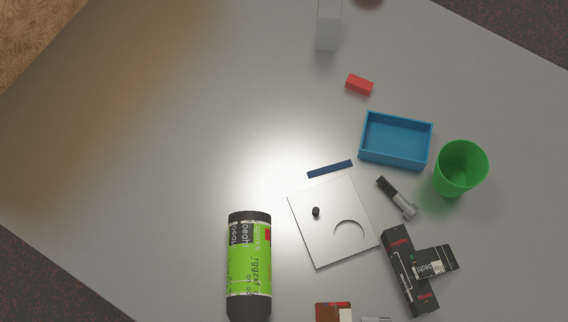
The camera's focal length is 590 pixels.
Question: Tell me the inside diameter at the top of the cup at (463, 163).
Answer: about 0.074 m

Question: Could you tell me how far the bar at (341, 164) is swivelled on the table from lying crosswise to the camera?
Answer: about 17°

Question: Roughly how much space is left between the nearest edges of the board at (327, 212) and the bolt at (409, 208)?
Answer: about 0.034 m

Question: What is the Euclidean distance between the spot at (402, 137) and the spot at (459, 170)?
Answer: about 0.105 m

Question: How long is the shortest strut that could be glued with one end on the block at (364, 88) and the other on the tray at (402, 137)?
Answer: about 0.042 m

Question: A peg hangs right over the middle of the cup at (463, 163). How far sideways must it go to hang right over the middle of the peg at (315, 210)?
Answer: about 0.225 m

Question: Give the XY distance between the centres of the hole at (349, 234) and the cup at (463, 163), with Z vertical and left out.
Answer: about 0.189 m

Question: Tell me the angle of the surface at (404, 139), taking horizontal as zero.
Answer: about 0°

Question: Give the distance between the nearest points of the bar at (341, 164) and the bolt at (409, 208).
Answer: about 0.046 m

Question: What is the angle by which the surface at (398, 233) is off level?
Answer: about 0°

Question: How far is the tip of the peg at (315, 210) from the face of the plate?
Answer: about 0.017 m

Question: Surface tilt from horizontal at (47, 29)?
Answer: about 90°

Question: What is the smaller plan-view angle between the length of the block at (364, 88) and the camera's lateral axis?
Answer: about 26°

